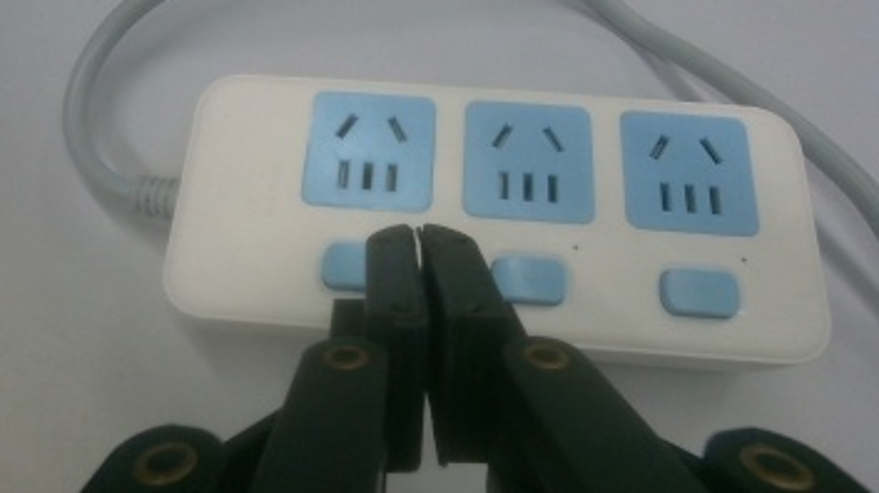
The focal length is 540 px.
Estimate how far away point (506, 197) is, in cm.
14.2
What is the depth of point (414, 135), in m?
0.148
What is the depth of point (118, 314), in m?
0.164
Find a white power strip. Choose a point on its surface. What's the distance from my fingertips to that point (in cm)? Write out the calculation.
Where the fingertips would meet: at (410, 265), depth ≈ 11.2 cm
White power strip: at (626, 202), depth ≈ 14.1 cm
Forward = object depth - fingertip depth = 14.1 - 11.2 = 2.9 cm
Right of the fingertips ≈ 5.9 cm
Down from the fingertips ≈ -1.5 cm
Total distance = sqrt(forward^2 + right^2 + down^2) = sqrt(2.9^2 + 5.9^2 + (-1.5)^2) = 6.7 cm
